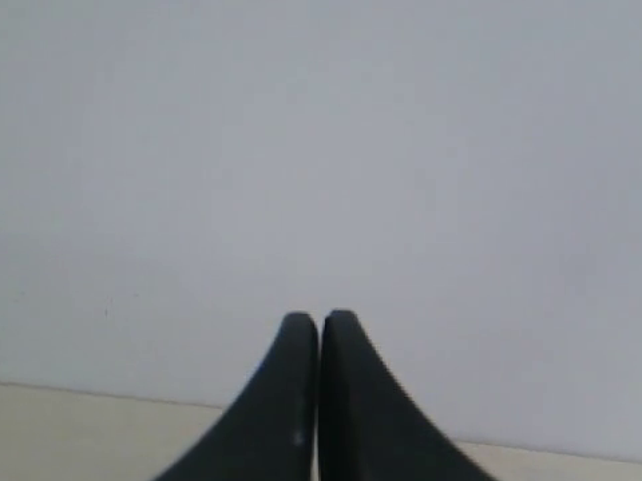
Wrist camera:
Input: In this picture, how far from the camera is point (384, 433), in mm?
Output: 80 mm
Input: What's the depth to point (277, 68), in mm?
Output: 553 mm
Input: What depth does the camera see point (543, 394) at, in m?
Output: 0.807 m
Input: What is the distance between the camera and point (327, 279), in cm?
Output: 67.7 cm
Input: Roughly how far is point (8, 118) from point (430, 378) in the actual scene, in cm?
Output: 51.4 cm
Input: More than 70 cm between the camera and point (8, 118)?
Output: No
